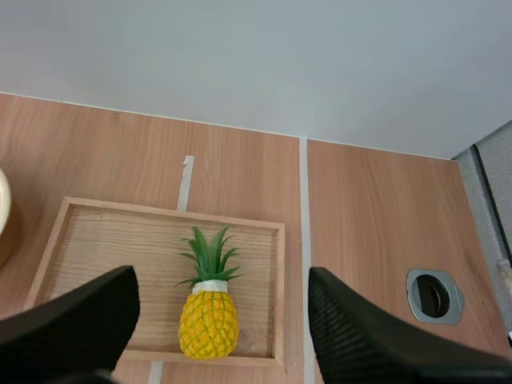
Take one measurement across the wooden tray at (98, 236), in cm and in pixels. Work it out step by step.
Real size ~ 15.6 cm
Edge pixels: (150, 359), (169, 211)
Size in the image = sqrt((169 - 150)**2 + (359 - 211)**2) = 149 px
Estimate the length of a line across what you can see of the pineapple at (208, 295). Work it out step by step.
Real size ~ 10.7 cm
Edge pixels: (208, 244), (208, 358)
Size in the image = 358 - 244 = 114 px
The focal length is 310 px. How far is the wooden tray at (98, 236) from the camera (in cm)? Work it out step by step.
Depth = focal length * real size / size in the image = 310 * 15.6 / 149 = 32.5 cm
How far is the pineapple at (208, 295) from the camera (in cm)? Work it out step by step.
Depth = focal length * real size / size in the image = 310 * 10.7 / 114 = 29.1 cm
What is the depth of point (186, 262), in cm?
36.0
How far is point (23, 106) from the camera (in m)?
0.415
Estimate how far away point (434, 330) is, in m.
0.386
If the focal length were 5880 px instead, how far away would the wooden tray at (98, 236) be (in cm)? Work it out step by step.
Depth = focal length * real size / size in the image = 5880 * 15.6 / 149 = 615.6 cm
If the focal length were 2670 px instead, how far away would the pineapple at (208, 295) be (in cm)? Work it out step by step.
Depth = focal length * real size / size in the image = 2670 * 10.7 / 114 = 250.6 cm
